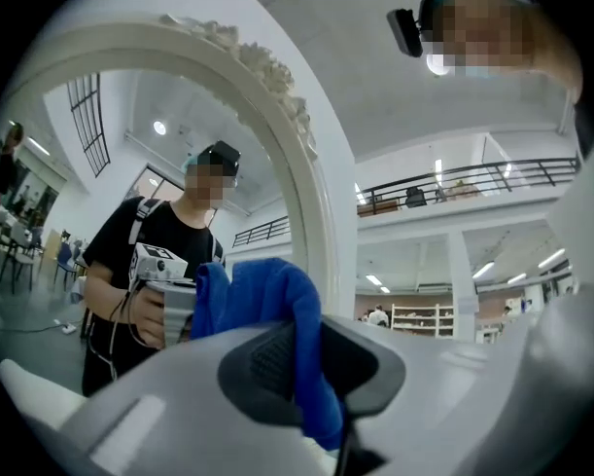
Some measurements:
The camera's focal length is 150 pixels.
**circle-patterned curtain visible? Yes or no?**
no

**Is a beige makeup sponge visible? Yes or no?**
no

**Between the spot at pixel (262, 113) and the spot at pixel (359, 122), which is nearer the lens?**
the spot at pixel (262, 113)

**How far away does the cloth sit from the point where this was shot? Write "unknown" for anything that's not in the picture.**
10 centimetres

